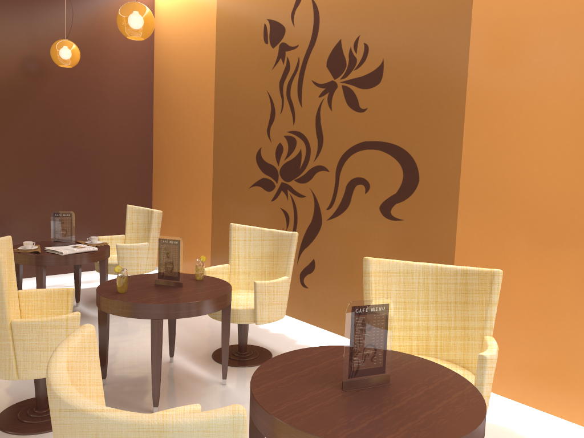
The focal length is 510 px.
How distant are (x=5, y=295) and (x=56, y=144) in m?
3.96

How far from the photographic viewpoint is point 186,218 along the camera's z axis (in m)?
6.21

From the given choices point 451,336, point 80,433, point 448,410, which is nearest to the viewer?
point 80,433

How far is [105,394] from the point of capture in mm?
3261

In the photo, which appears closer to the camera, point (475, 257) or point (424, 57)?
point (475, 257)

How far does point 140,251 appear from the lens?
17.0 feet

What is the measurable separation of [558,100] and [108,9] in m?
5.42

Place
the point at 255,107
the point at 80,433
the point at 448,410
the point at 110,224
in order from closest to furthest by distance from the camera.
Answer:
the point at 80,433
the point at 448,410
the point at 255,107
the point at 110,224

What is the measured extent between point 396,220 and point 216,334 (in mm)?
1914

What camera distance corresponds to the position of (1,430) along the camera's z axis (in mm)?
2771

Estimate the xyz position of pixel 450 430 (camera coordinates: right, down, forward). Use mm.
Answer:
(508, 676, 1619)

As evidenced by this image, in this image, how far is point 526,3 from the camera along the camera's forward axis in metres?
3.03

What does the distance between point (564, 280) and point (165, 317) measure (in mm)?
2329

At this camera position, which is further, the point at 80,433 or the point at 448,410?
the point at 448,410

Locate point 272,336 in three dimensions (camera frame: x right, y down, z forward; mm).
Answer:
(-175, 1048, 4501)

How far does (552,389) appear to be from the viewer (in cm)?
299

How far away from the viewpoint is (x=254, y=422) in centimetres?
179

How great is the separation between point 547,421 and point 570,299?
32.3 inches

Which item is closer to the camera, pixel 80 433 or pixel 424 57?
pixel 80 433

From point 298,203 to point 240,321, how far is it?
1364mm

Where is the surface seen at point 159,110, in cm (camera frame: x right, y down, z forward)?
(-175, -143, 666)

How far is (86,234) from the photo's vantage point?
250 inches

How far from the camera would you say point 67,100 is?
6046 mm
